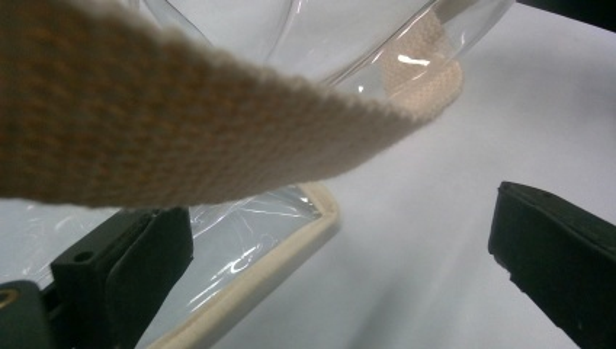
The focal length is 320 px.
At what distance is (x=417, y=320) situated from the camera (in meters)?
0.139

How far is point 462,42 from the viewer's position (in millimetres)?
347

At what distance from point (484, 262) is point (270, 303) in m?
0.112

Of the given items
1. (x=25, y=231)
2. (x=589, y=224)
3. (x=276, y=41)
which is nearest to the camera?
(x=589, y=224)

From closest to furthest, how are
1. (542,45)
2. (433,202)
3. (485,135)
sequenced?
(433,202) → (485,135) → (542,45)

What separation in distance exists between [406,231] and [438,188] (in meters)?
0.044

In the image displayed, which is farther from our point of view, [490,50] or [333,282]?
[490,50]

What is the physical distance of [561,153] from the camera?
239 mm

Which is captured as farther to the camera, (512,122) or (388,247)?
(512,122)

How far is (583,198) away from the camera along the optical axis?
208 millimetres

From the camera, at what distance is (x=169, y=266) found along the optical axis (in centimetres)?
7.8

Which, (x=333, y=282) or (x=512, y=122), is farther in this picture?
(x=512, y=122)

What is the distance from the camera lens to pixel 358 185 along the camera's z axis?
19.2 cm

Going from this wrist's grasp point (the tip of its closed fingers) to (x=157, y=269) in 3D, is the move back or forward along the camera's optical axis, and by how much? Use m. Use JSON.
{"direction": "back", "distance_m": 0.041}

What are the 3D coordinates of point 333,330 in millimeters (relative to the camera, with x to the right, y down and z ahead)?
(11, 65, 132)

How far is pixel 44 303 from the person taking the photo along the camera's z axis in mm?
53

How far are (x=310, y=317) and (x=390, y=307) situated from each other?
3.7 centimetres

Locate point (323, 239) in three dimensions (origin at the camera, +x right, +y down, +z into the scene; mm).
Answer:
(8, 33, 161)

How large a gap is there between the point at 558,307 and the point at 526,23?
502 mm

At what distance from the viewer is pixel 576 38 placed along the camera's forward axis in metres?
0.416

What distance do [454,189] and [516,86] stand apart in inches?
7.12

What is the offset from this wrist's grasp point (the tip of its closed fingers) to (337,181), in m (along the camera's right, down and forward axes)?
(0.008, -0.004, 0.079)

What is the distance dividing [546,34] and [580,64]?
0.083 metres

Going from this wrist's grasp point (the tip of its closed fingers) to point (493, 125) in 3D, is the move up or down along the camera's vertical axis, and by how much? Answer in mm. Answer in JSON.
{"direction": "up", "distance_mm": 47}

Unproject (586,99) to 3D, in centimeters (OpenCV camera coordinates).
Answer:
(26.9, -7.3, 30.3)

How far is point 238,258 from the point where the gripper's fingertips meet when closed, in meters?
0.062

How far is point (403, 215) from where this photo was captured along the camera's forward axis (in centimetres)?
17.9
